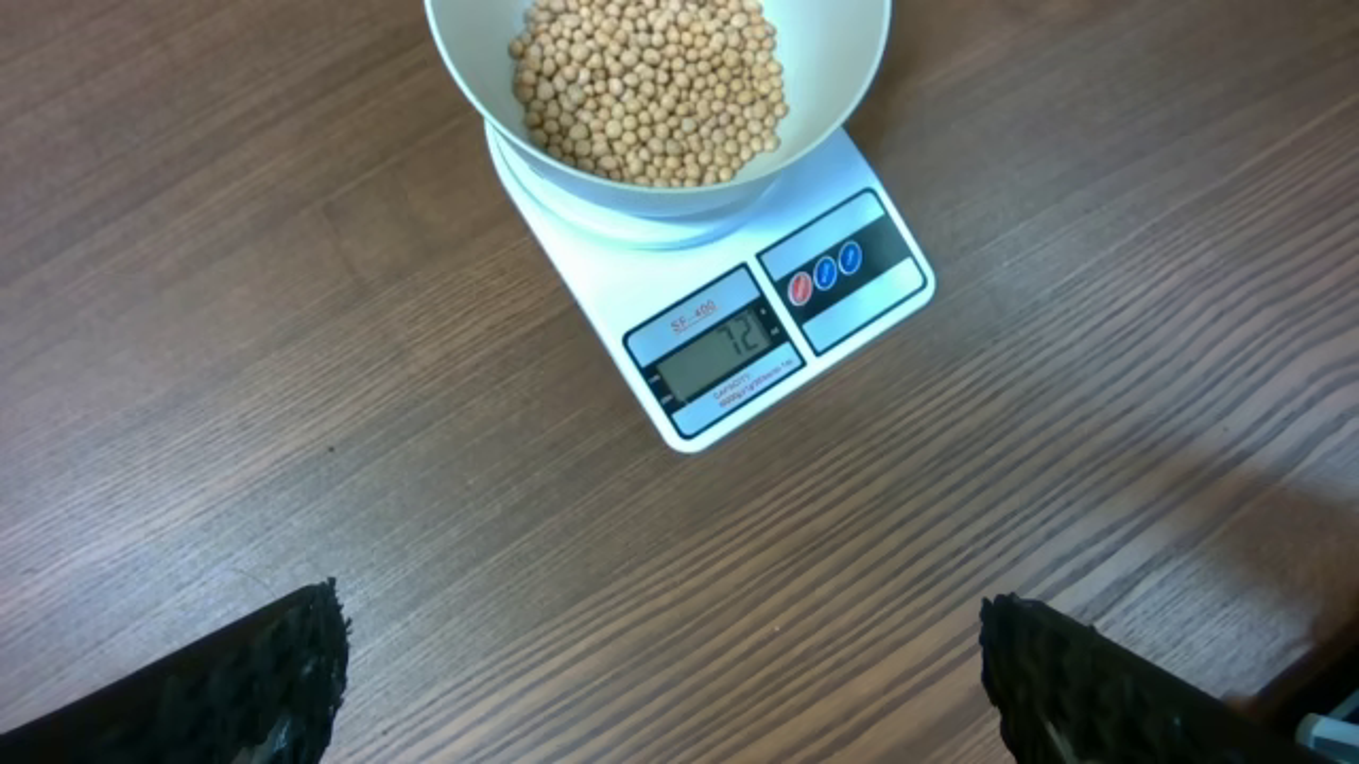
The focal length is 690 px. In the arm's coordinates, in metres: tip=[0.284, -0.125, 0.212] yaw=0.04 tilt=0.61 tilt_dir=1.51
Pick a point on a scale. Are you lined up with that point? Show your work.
Scale: at (733, 296)
Going straight down, the gripper lands at: (645, 531)
Error right in the image ≈ 0.038 m
Error up in the image ≈ 0.107 m
Image right, in the arm's axes = (cos(yaw), sin(yaw)) = (cos(0.04), sin(0.04)) = (0.999, 0.040)
Image up, in the arm's axes = (-sin(yaw), cos(yaw)) = (-0.040, 0.999)
Move = error right * image right + error up * image up = 0.038 * (0.999, 0.040) + 0.107 * (-0.040, 0.999) = (0.034, 0.108) m
New position = tip + move = (0.284, -0.125) + (0.034, 0.108) = (0.318, -0.017) m
Distance to move = sqrt(0.034^2 + 0.108^2) = 0.113 m
Lined up (within 0.02 m)? 0.113 >= 0.02, so no
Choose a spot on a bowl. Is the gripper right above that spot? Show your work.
Bowl: at (833, 30)
Going straight down, the gripper lands at: (645, 531)
Error right in the image ≈ 0.072 m
Error up in the image ≈ 0.204 m
Image right, in the arm's axes = (cos(yaw), sin(yaw)) = (cos(0.04), sin(0.04)) = (0.999, 0.040)
Image up, in the arm's axes = (-sin(yaw), cos(yaw)) = (-0.040, 0.999)
Move = error right * image right + error up * image up = 0.072 * (0.999, 0.040) + 0.204 * (-0.040, 0.999) = (0.064, 0.207) m
New position = tip + move = (0.284, -0.125) + (0.064, 0.207) = (0.348, 0.082) m
Distance to move = sqrt(0.064^2 + 0.207^2) = 0.217 m
Lined up (within 0.02 m)? 0.217 >= 0.02, so no
